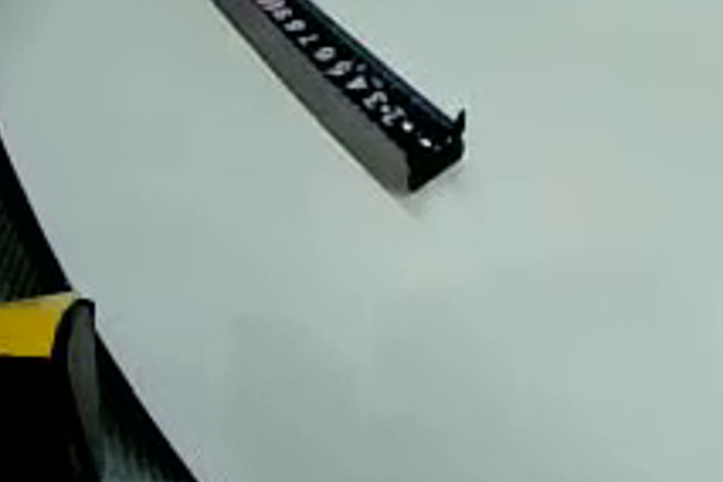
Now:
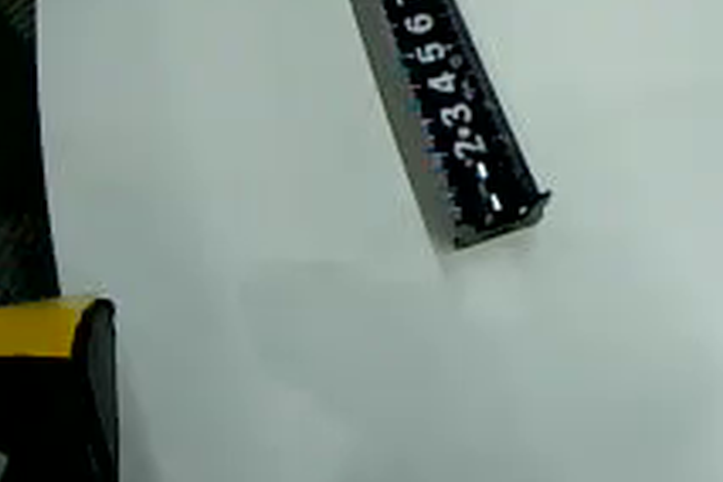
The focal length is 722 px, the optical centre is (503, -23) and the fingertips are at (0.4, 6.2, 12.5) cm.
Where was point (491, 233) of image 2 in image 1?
[432, 173]
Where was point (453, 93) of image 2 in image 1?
[367, 87]
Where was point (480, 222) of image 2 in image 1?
[422, 164]
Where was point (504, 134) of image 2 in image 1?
[414, 98]
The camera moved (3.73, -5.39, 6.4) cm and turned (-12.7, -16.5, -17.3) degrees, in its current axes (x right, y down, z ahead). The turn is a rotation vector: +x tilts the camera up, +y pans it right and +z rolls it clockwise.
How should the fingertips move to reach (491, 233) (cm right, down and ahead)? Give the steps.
Match in image 1: (432, 173)
Lens distortion: small
Corrected for the turn = (432, 173) rotated by (12.7, 16.5, 17.3) degrees = (608, 12)
Parallax in y = 12 − 233 = -221 px
Pixels from centre = 12 − (-23) = 35 px
Depth = (focal length × move down − pixels from centre × move ahead) ÷ parallax = (722 × (-5.39) − 35 × 6.4) ÷ (-221) = (-3891.58 − 224) ÷ (-221) = -4115.58 ÷ (-221) = 18.6 cm
Right of the camera ≈ -0.3 cm
Down from the camera ≈ 6.9 cm
From the fingertips = (right, down, depth) − fingertips = (-0.3, 6.9, 18.6) − (0.4, 6.2, 12.5) = (-0.7, 0.7, 6.1) cm
Between the fingers? no
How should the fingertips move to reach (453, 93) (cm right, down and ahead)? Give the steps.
Match in image 1: (367, 87)
Lens distortion: small
Corrected for the turn = (367, 87) rotated by (12.7, 16.5, 17.3) degrees = (573, -86)
Parallax in y = -86 − 93 = -179 px
Pixels from centre = -86 − (-23) = -63 px
Depth = (focal length × move down − pixels from centre × move ahead) ÷ parallax = (722 × (-5.39) − (-63) × 6.4) ÷ (-179) = (-3891.58 − (-403.2)) ÷ (-179) = -3488.38 ÷ (-179) = 19.5 cm
Right of the camera = (x − centre x) × depth ÷ focal length = (453 − 503) × 19.5 ÷ 722 = -1.4 cm
Down from the camera = (y − centre y) × depth ÷ focal length = (93 − (-23)) × 19.5 ÷ 722 = 3.1 cm
From the fingertips = (right, down, depth) − fingertips = (-1.4, 3.1, 19.5) − (0.4, 6.2, 12.5) = (-1.8, -3.1, 7.0) cm
Between the fingers? no
